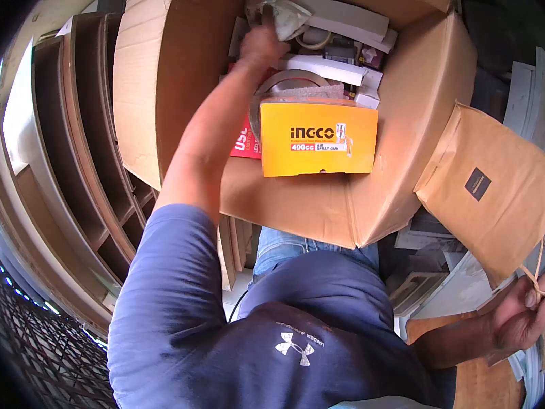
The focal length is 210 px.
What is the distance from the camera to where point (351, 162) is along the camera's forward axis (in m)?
0.366

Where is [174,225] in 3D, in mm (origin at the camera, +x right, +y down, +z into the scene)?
(-91, 19, 179)

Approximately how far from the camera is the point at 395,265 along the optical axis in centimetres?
152.0

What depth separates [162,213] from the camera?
188mm

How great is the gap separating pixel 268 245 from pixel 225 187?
0.208 metres

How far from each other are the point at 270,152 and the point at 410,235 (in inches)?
32.77

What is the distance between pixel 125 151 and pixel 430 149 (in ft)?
1.935

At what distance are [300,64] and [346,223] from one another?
35.7 centimetres

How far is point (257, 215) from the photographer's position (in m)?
0.367

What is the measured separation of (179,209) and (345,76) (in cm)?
39.2

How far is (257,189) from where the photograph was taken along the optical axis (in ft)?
1.387

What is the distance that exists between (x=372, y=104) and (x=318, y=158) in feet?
0.717

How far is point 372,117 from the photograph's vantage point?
326mm

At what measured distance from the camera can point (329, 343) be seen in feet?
0.594

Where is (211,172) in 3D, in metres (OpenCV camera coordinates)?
(-0.078, -0.041, 0.260)

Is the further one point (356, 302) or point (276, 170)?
point (276, 170)

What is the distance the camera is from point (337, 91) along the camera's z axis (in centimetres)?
39.2

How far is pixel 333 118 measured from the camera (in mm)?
325

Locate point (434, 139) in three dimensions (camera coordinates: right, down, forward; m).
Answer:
(0.234, -0.096, 0.226)
